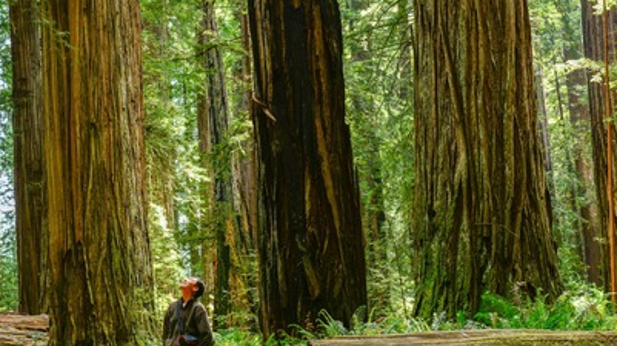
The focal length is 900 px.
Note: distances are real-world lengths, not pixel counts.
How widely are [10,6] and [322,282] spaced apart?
27.9ft

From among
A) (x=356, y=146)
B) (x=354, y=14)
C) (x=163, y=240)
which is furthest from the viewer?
(x=354, y=14)

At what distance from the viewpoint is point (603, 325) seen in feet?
26.9

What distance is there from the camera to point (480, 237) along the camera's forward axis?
8997 mm

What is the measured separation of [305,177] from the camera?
963 centimetres

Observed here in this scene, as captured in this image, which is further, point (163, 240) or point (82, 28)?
point (163, 240)

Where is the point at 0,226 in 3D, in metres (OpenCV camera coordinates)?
(-13.00, 2.30, 36.87)

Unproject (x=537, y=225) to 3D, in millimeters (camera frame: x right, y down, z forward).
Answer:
(2183, 500, 9025)

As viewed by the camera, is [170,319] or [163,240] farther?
[163,240]

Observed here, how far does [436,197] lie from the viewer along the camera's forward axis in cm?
937

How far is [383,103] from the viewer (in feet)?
68.5

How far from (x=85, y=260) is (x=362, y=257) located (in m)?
3.83

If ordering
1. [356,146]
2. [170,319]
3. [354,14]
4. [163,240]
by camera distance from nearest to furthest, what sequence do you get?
[170,319]
[163,240]
[356,146]
[354,14]

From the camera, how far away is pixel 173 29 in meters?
21.6

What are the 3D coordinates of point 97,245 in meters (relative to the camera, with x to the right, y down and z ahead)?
(-2.72, 0.94, 11.43)

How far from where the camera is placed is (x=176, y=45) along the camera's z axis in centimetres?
2203

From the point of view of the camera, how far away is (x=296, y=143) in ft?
31.6

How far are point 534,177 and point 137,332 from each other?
5604 millimetres

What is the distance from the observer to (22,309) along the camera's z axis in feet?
47.7

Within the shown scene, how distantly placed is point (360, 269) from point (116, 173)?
3.71 m

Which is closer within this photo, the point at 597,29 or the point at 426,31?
the point at 426,31

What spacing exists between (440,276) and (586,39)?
1219 cm

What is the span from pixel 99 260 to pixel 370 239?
1199 centimetres
